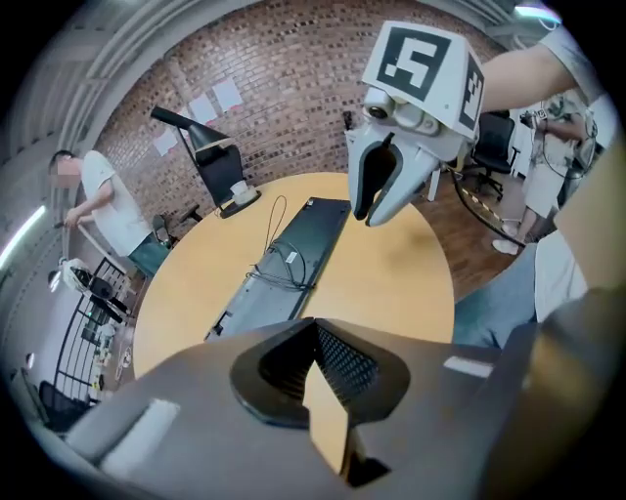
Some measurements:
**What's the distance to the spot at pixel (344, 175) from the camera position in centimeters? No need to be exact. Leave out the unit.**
54

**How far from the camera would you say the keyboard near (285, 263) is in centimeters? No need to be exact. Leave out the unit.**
28

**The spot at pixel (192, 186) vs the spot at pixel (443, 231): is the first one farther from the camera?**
Yes.

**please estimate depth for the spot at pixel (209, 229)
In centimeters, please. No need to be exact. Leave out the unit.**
56

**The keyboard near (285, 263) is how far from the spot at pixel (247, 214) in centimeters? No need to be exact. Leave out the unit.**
36

